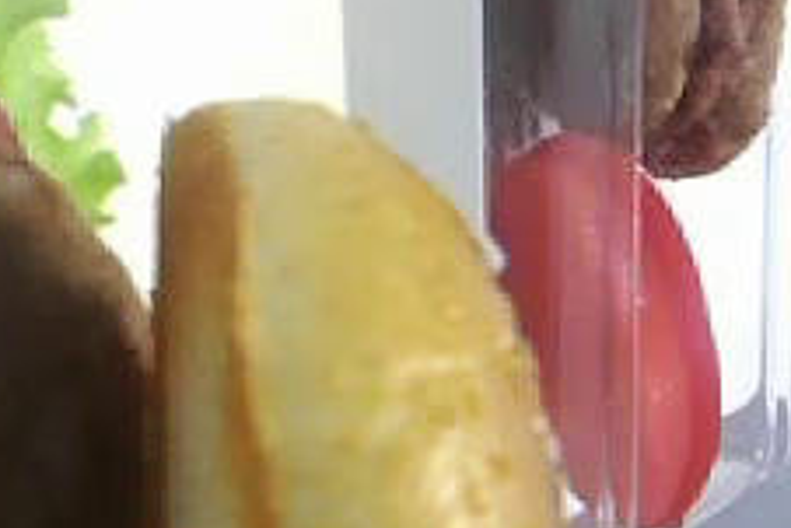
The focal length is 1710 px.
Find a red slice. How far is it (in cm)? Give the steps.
Location: (628, 351)
Edge pixels: (556, 135), (679, 517)
Size in pixels = √((679 - 556)² + (517 - 135)²) = 401 px
True size ≈ 7.6 cm
Depth = focal length × true size / size in pixels = 1710 × 7.6 / 401 = 32.4 cm
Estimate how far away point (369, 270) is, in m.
0.113
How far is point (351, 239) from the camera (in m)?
0.115
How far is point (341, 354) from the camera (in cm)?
10.8
